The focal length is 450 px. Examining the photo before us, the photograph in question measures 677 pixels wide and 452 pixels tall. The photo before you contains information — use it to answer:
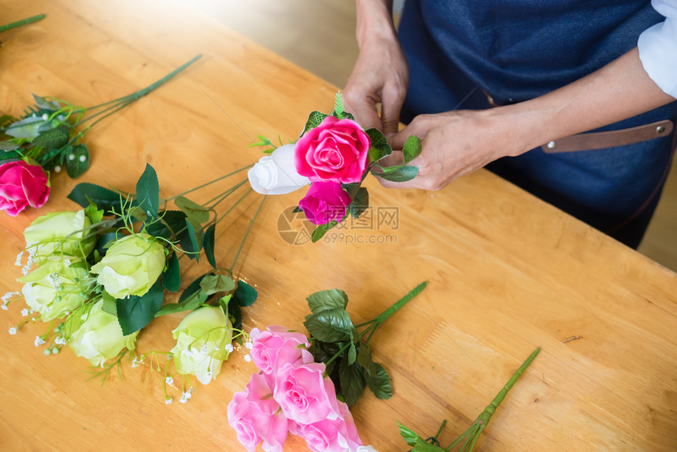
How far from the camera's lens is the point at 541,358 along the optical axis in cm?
64

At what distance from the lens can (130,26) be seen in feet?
3.04

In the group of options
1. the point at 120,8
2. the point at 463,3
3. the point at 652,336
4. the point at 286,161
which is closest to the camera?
the point at 286,161

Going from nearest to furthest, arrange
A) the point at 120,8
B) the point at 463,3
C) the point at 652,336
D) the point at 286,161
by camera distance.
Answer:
the point at 286,161, the point at 652,336, the point at 463,3, the point at 120,8

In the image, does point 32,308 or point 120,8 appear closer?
point 32,308

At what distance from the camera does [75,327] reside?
612 mm

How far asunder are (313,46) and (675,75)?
1607 millimetres

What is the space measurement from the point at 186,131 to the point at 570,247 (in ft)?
2.23

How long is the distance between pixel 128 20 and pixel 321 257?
66 centimetres

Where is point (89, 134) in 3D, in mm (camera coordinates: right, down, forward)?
(-447, -165, 816)

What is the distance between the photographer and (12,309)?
0.67 m

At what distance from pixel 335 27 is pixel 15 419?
191cm

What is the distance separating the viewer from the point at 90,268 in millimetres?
634

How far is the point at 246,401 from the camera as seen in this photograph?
20.9 inches

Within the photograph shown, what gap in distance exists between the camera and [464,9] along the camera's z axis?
0.81 m

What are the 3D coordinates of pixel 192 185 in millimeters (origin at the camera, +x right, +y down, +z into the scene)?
(-246, -68, 768)

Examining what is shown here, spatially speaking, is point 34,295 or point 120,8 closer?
point 34,295

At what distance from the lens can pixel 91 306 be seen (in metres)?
0.61

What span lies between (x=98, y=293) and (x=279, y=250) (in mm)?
262

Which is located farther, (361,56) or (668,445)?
(361,56)

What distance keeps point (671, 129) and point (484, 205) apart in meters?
0.38

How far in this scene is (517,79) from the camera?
85cm

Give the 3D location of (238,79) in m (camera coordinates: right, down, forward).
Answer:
(-0.19, -0.28, 0.87)
